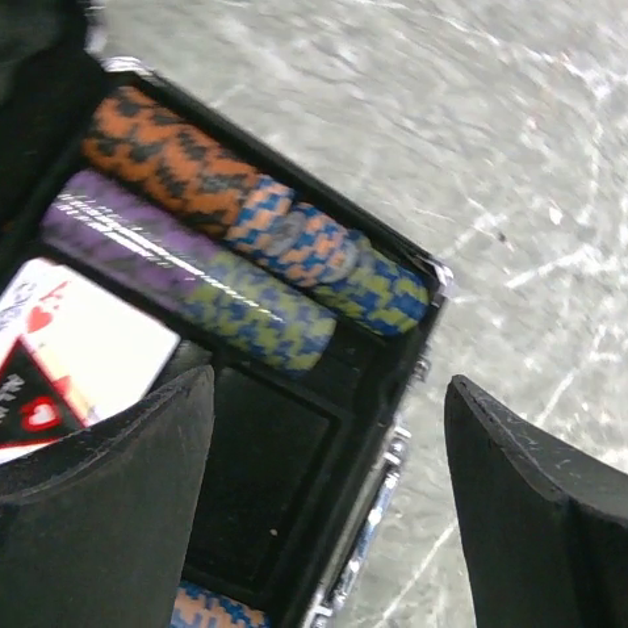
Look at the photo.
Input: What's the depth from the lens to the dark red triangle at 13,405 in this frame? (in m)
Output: 0.239 m.
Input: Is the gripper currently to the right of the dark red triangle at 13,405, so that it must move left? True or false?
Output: True.
